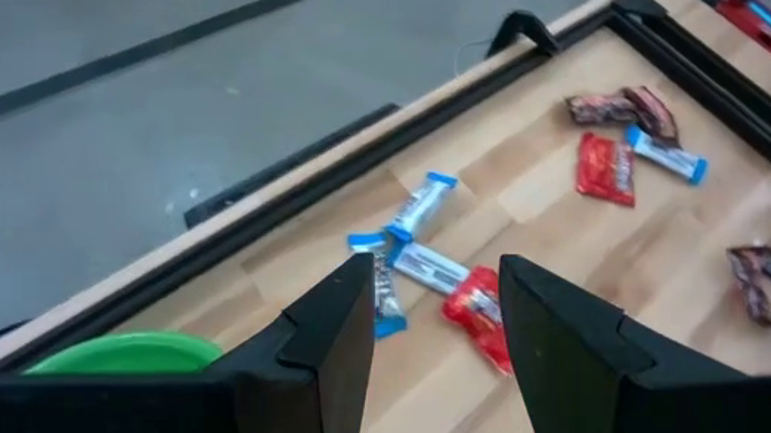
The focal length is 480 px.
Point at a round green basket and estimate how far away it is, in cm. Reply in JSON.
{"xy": [141, 350], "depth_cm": 26.2}
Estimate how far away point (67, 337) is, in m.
0.364
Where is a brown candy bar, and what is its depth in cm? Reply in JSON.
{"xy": [655, 118], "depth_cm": 55.2}
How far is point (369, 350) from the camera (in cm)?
9.5
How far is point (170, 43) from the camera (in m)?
1.593
